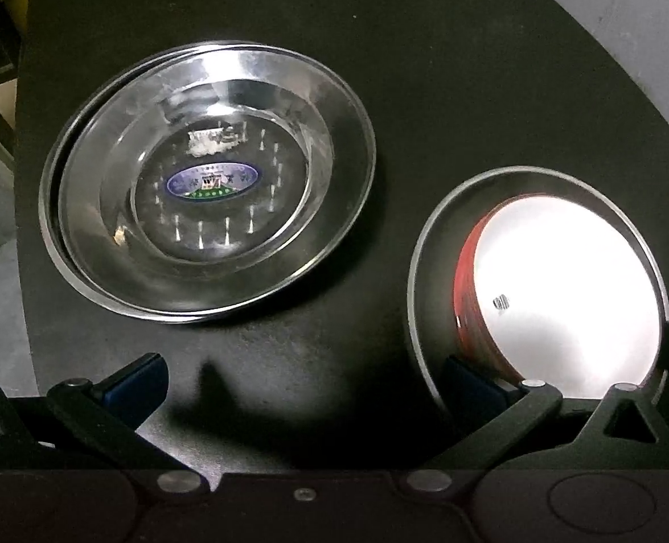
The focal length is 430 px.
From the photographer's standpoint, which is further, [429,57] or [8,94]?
[8,94]

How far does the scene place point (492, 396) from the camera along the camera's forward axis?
105 millimetres

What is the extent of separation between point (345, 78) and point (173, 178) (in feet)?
0.414

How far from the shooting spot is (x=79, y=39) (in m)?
0.264

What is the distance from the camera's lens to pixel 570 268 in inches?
5.63

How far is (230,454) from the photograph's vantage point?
0.172 metres

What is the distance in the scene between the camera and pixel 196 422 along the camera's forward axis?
176 mm

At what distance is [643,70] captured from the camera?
26.7 cm

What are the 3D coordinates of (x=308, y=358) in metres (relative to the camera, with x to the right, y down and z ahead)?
(-0.011, 0.040, 0.190)

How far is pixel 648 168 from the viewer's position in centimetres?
24.4

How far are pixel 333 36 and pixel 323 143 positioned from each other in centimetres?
11.8

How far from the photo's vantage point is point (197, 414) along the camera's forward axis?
0.580 ft

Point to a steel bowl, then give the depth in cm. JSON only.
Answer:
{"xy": [426, 274], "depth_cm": 14.2}

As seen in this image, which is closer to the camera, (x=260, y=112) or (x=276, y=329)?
(x=276, y=329)

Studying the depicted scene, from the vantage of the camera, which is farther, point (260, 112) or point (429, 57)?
point (429, 57)

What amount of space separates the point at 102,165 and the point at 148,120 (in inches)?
1.46

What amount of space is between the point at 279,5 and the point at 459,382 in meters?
0.296

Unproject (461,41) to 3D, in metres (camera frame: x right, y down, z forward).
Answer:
(0.097, -0.170, 0.272)

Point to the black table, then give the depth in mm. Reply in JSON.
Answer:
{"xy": [443, 52], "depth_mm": 266}
